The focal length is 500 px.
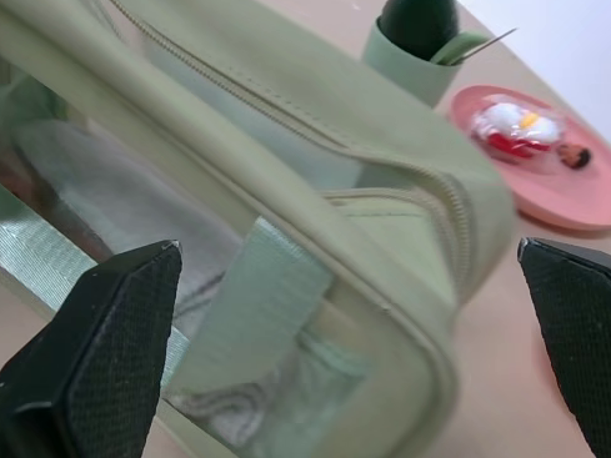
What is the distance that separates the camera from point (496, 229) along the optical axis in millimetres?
180

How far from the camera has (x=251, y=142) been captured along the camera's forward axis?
13.2cm

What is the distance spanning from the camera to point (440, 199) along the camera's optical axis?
16.0cm

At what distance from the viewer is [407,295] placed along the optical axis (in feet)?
0.413

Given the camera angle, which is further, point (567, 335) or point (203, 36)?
point (203, 36)

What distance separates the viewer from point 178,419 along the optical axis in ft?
0.649

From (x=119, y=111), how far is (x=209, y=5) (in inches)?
2.41

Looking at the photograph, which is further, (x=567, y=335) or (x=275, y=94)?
(x=275, y=94)

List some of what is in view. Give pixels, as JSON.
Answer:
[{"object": "pouch", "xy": [288, 141]}]

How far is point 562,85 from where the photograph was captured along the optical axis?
0.614 m

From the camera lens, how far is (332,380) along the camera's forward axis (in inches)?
5.74

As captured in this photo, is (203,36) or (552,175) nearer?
(203,36)

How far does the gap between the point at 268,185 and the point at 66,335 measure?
71mm

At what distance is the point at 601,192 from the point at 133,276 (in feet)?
1.623

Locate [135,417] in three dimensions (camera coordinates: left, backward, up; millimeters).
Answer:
(26, -76, -29)

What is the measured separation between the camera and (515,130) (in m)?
0.463

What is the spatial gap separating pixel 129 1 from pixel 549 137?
0.427 m

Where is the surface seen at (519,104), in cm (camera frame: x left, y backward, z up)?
(-21.7, -49.4, 12.7)
